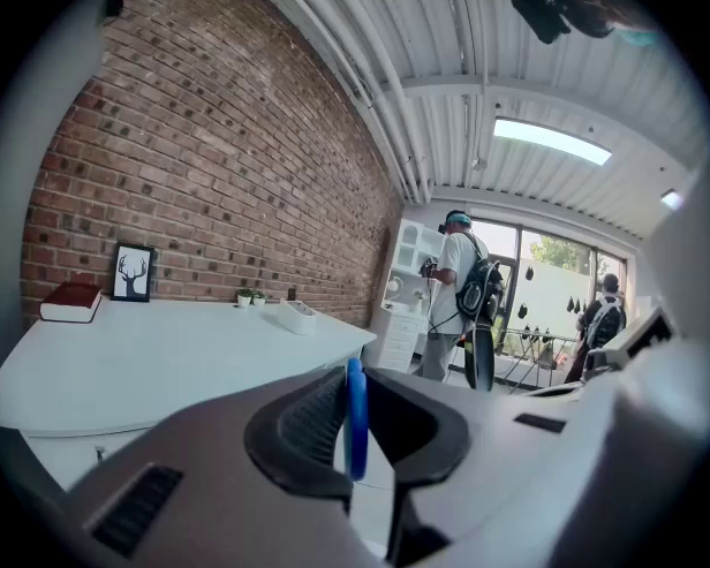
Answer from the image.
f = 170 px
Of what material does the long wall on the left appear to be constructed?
Brick
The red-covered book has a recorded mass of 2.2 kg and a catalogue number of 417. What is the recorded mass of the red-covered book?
2.2 kg
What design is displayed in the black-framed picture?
A dark, branching, antler-like silhouette
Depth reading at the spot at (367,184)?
approx. 1.72 m
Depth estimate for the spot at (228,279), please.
approx. 0.77 m
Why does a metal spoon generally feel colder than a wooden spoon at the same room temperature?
Metal conducts heat away from the hand more quickly than wood does.
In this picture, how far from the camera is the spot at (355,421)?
approx. 0.07 m
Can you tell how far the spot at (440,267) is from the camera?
approx. 1.09 m
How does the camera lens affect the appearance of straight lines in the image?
They appear curved by wide-angle distortion
